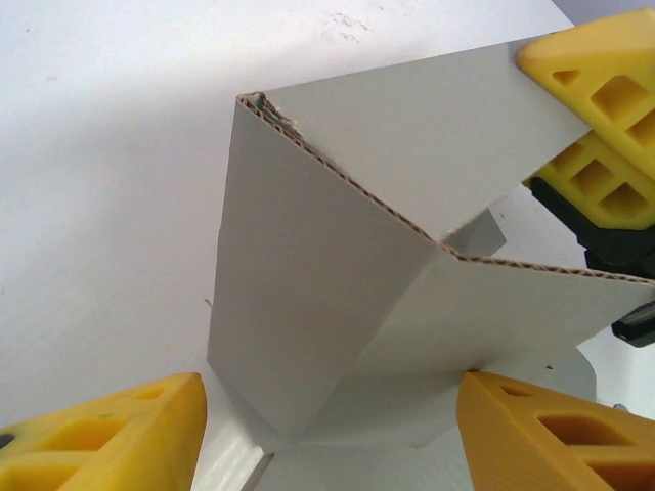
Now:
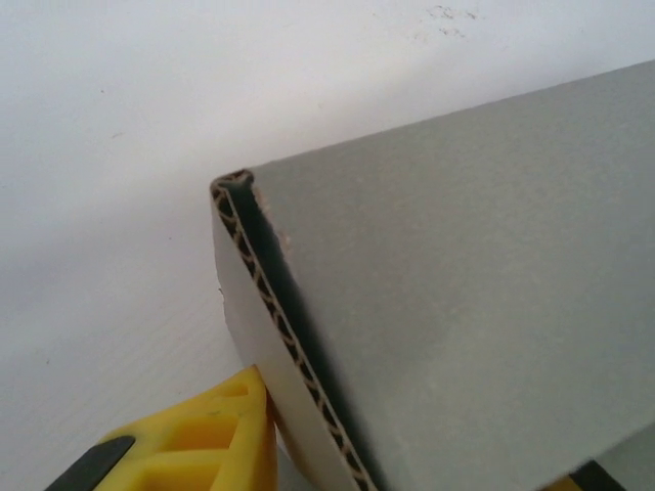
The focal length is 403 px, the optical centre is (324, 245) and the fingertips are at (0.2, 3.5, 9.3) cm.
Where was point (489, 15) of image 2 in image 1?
[376, 30]
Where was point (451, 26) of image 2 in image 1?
[349, 32]
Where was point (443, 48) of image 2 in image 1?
[343, 48]
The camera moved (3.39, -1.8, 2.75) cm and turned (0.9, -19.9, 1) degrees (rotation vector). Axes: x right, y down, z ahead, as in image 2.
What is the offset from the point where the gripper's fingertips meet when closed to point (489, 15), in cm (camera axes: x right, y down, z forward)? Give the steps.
Match in image 1: (376, 30)
Lens distortion: small
Corrected for the turn = (376, 30) rotated by (-0.9, 19.9, -1) degrees = (526, 12)
Shift in x = 526 - 489 = 37 px
Pixels from centre = 526 - 324 = 202 px
Depth = (focal length * move right - pixels from centre * move ahead) / shift = (403 * 3.39 - 202 * 2.75) / 37 = (1366.17 - 555.5) / 37 = 810.67 / 37 = 21.9 cm
Right of the camera ~ 9.2 cm
Down from the camera ~ -12.6 cm
Offset = (right, down, depth) - fingertips = (9.2, -12.6, 21.9) - (0.2, 3.5, 9.3) = (9.0, -16.1, 12.6) cm
Between the fingers? no
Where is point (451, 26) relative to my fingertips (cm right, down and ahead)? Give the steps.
Match in image 1: (349, 32)
Lens distortion: small
Corrected for the turn = (349, 32) rotated by (-0.9, 19.9, -1) degrees = (494, 21)
Shift in x = 494 - 451 = 43 px
Pixels from centre = 494 - 324 = 170 px
Depth = (focal length * move right - pixels from centre * move ahead) / shift = (403 * 3.39 - 170 * 2.75) / 43 = (1366.17 - 467.5) / 43 = 898.67 / 43 = 20.9 cm
Right of the camera ~ 6.7 cm
Down from the camera ~ -11.5 cm
Offset = (right, down, depth) - fingertips = (6.7, -11.5, 20.9) - (0.2, 3.5, 9.3) = (6.5, -15.0, 11.6) cm
Between the fingers? no
